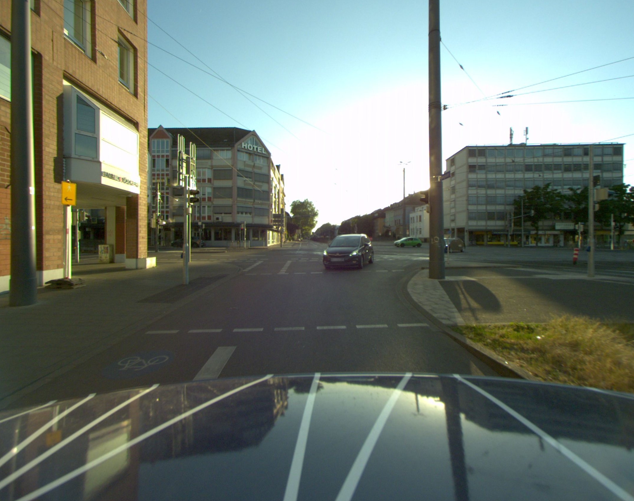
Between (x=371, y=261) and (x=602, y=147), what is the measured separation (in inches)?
2607

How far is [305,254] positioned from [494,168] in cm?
4842

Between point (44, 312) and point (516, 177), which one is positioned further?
point (516, 177)

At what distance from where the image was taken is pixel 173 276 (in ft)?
36.2

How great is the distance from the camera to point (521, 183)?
170 ft

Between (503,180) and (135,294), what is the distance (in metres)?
62.4

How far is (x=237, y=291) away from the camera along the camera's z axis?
8490 mm

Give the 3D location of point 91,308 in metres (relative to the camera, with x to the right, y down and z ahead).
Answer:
(-5.23, 1.34, 6.33)

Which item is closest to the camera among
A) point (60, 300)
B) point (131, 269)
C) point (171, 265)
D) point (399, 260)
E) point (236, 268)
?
point (60, 300)

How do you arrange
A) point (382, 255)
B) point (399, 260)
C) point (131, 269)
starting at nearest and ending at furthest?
1. point (131, 269)
2. point (399, 260)
3. point (382, 255)

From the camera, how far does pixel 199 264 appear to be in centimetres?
1571

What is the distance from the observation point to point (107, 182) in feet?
30.5

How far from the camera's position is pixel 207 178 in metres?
42.9

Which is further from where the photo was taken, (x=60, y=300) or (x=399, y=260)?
(x=399, y=260)

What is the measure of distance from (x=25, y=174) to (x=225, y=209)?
3905 cm

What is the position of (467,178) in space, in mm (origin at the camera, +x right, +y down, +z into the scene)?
(29455, -14189, 52412)

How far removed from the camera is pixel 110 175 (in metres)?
9.40

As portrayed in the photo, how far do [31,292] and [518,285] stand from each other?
12.7 m

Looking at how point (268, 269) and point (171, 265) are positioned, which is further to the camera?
point (171, 265)

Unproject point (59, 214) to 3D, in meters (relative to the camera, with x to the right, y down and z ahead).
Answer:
(-7.75, -1.07, 8.07)

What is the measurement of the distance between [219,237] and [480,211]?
50898mm

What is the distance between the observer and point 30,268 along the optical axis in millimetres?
5845

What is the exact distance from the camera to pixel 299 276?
11249mm
